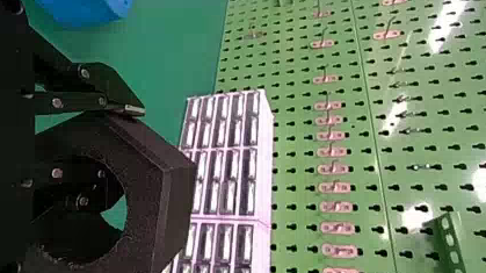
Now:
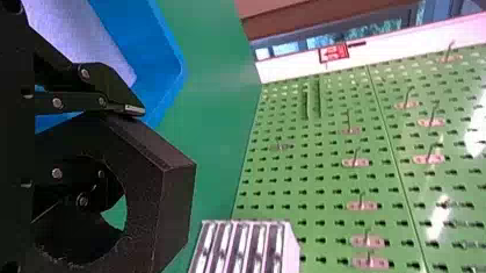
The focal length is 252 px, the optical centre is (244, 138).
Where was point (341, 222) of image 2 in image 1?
[308, 94]
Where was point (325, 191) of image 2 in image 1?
[295, 70]
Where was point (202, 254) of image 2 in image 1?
[191, 122]
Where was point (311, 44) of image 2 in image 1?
out of view
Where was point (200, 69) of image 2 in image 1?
out of view
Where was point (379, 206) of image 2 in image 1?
[340, 78]
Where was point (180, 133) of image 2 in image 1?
[156, 10]
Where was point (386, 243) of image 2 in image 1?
[343, 106]
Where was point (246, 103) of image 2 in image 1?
out of view
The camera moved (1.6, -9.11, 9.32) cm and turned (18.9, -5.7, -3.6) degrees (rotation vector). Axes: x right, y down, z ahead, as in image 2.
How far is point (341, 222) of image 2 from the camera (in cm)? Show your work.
Same point in image 1: (308, 94)
Lens distortion: small
Corrected for the turn = (308, 94) rotated by (-18.9, 5.7, 3.6) degrees = (336, 183)
Parallax in y = 183 - 222 = -39 px
Pixels from centre = 183 - 138 = 45 px
Depth = (focal length * move down - pixels from centre * move ahead) / parallax = (252 * (-9.11) - 45 * 9.32) / (-39) = (-2295.72 - 419.4) / (-39) = -2715.12 / (-39) = 69.6 cm
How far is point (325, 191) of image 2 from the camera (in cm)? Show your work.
Same point in image 1: (295, 70)
Lens distortion: small
Corrected for the turn = (295, 70) rotated by (-18.9, 5.7, 3.6) degrees = (321, 158)
Parallax in y = 158 - 191 = -33 px
Pixels from centre = 158 - 138 = 20 px
Depth = (focal length * move down - pixels from centre * move ahead) / parallax = (252 * (-9.11) - 20 * 9.32) / (-33) = (-2295.72 - 186.4) / (-33) = -2482.12 / (-33) = 75.2 cm
